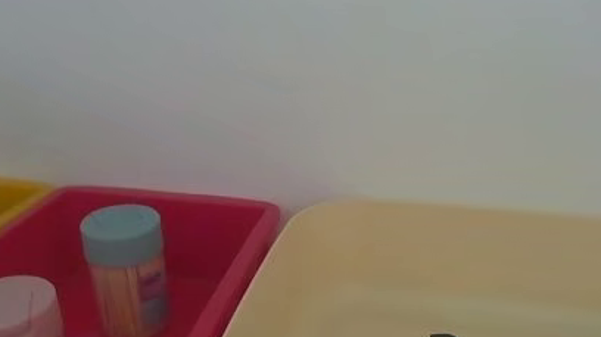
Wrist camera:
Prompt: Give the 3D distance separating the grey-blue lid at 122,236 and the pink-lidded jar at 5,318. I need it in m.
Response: 0.087 meters

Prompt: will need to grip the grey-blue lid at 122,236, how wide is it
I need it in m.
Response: 0.045 meters

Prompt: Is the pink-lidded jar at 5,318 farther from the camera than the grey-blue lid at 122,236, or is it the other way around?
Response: the grey-blue lid

